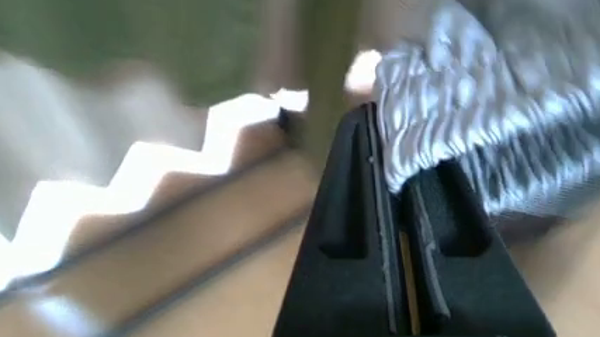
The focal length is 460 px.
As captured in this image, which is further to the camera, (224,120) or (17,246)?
(224,120)

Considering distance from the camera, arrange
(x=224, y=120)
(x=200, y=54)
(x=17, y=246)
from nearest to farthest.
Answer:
(x=200, y=54)
(x=17, y=246)
(x=224, y=120)

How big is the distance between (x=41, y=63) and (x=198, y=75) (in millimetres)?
179

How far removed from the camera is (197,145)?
0.939 m

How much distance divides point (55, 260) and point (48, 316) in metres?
0.096

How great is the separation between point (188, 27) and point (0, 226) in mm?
542

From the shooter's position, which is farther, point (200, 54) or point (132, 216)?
point (132, 216)

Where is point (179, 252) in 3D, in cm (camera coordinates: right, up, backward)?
(-21.2, -14.6, -85.9)

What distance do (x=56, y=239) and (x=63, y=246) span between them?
0.066ft

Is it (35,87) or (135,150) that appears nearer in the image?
(35,87)

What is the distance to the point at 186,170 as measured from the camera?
95.7 cm

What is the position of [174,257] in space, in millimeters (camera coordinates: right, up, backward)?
(-217, -154, -852)

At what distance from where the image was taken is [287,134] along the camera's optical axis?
1.021m

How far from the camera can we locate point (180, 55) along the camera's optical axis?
504 mm

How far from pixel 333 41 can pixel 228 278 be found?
51.3 centimetres

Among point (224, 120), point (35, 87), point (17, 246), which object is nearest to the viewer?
point (35, 87)

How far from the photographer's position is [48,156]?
2.610ft

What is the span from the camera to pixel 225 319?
78.9cm

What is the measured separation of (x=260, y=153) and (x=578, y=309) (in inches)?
26.39

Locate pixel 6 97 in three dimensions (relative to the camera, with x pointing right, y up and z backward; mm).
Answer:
(-405, 100, -680)

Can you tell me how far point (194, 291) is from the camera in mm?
818

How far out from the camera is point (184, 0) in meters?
0.442

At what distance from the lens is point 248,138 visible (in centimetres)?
100.6
